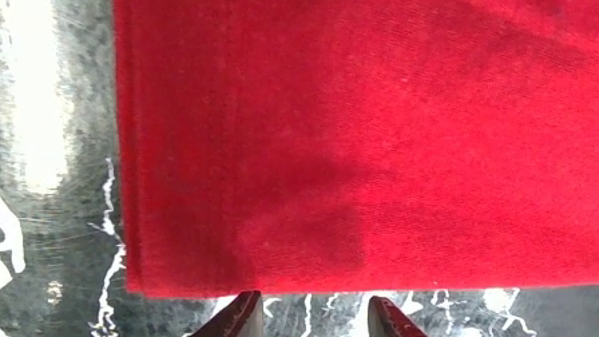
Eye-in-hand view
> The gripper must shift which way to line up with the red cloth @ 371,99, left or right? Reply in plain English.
Right!
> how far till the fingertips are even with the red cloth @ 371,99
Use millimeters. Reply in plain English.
Something like 35 mm.
